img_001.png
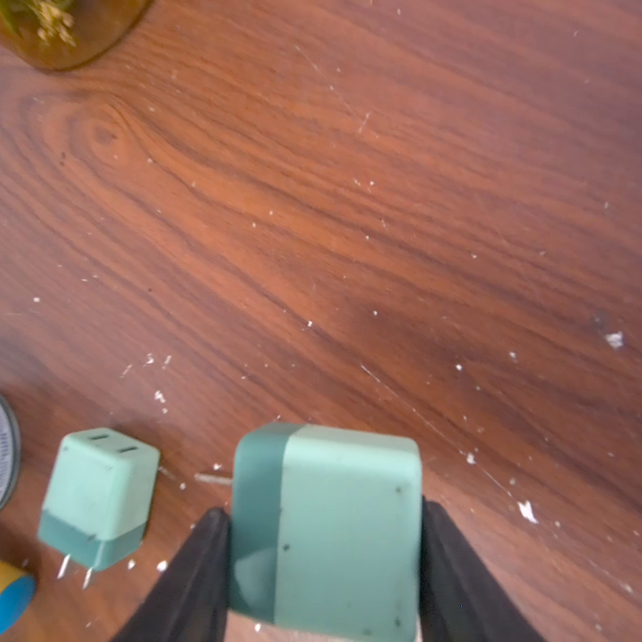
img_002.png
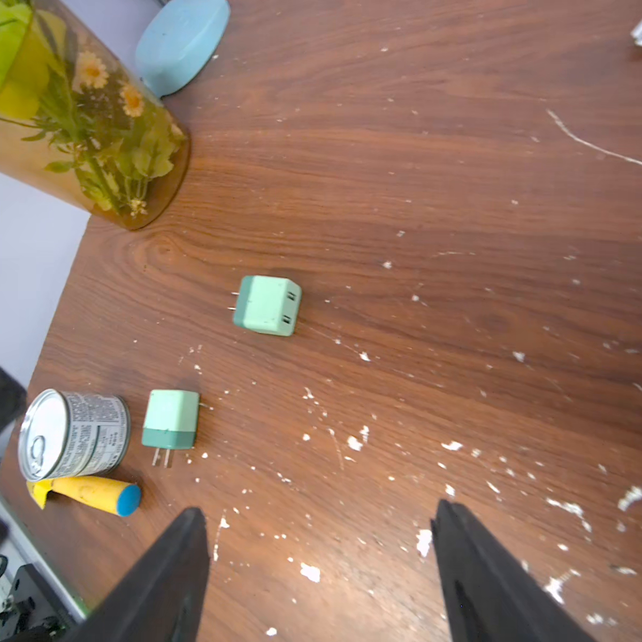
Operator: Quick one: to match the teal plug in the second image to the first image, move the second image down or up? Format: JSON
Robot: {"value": "down"}
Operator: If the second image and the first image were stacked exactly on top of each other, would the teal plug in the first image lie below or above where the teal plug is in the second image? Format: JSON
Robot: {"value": "below"}
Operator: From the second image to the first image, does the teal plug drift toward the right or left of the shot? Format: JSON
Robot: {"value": "left"}
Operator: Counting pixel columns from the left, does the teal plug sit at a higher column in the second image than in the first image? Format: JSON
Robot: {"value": "yes"}
